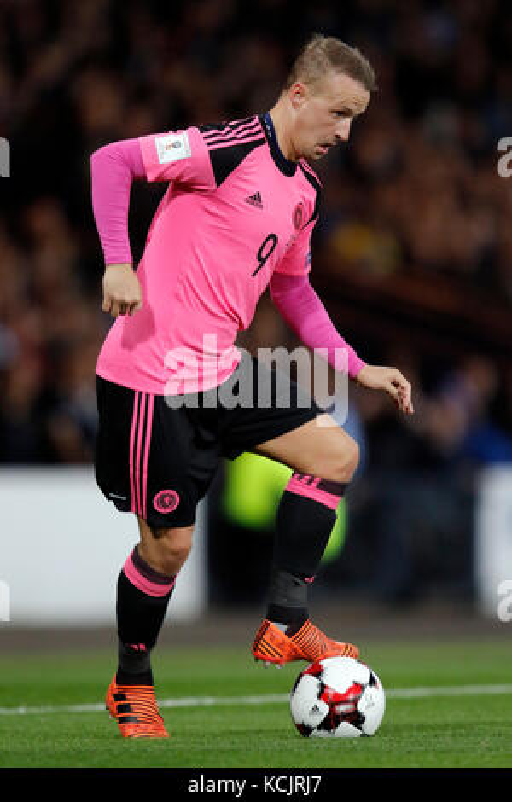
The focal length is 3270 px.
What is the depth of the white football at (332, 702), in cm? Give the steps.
Endpoints: (289, 697), (386, 697)
True size ≈ 32.8 cm
Apparent size = 386 - 289 = 97 px
Depth = focal length * true size / apparent size = 3270 * 32.8 / 97 = 1105.7 cm
